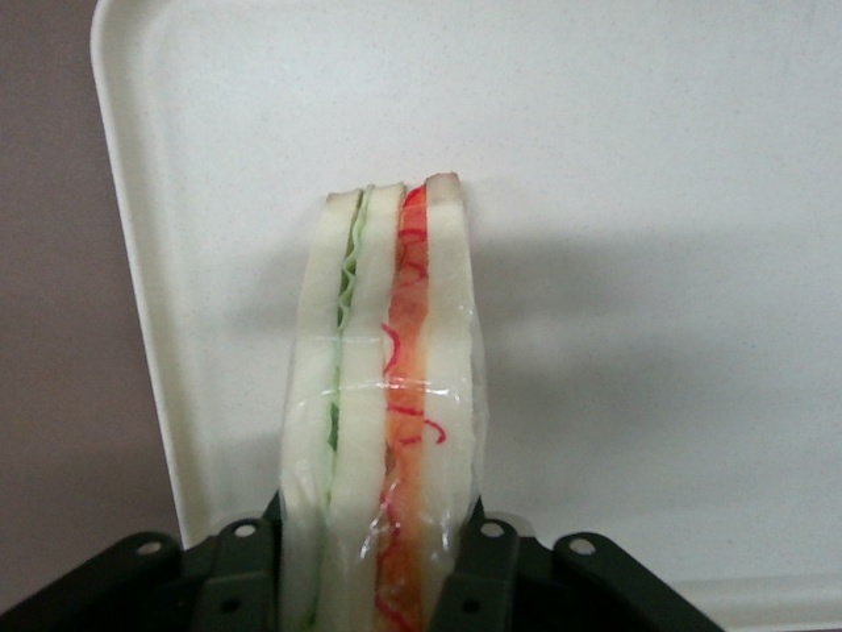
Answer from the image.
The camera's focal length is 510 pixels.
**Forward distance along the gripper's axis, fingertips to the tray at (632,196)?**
Approx. 3.4 cm

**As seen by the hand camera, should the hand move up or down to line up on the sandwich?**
Up

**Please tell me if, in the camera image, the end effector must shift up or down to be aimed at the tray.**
Up

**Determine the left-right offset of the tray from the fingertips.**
8.7 cm right

